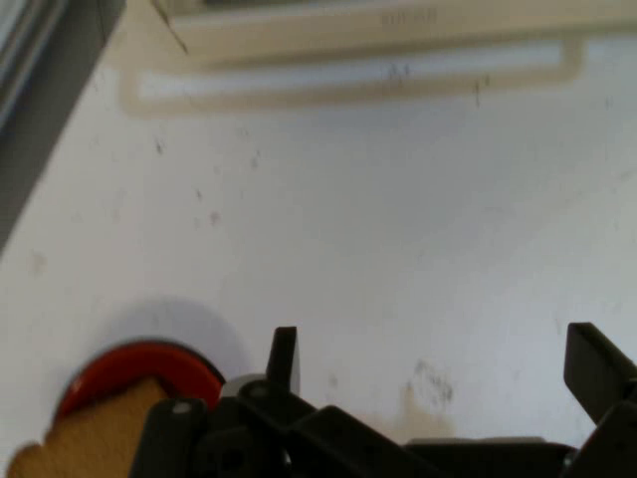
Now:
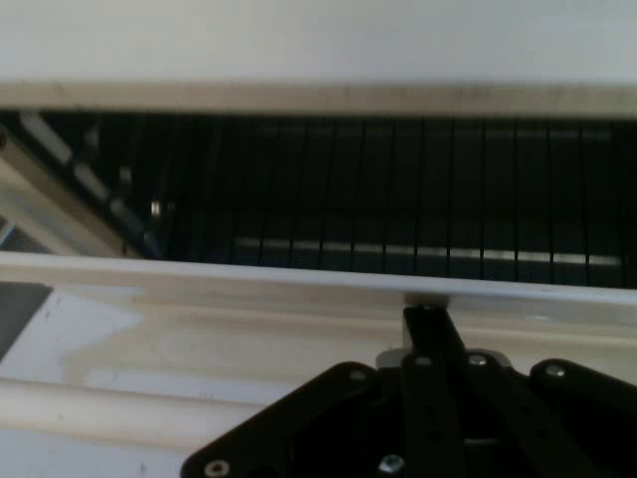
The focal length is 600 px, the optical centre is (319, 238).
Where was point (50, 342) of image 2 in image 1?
[105, 111]
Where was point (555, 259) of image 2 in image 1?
out of view
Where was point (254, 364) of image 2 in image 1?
[279, 102]
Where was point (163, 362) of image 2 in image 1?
[203, 112]
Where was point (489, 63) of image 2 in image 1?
out of view
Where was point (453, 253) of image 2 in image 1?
out of view
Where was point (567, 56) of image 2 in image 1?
out of view
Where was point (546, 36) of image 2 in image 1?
out of view
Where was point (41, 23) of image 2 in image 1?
out of view
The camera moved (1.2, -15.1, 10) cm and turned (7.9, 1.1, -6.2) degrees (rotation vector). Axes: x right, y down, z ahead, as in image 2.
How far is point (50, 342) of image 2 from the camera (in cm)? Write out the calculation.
Match in image 1: (105, 111)
Lens distortion: small
With the camera's turn undone = (105, 111) rotated by (-7.9, -1.1, 6.2) degrees = (107, 172)
Disparity in y = 172 - 342 = -170 px
Pixels from centre = 172 - 238 = -66 px
Depth = (focal length · move down - pixels from centre · move ahead) / disparity = (600 · (-15.1) - (-66) · 10) / (-170) = (-9060 - (-660)) / (-170) = -8400 / (-170) = 49.4 cm
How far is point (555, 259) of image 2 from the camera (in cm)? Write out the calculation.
Match in image 1: out of view, so can't triangulate
Depth by eye ≈ 46.0 cm
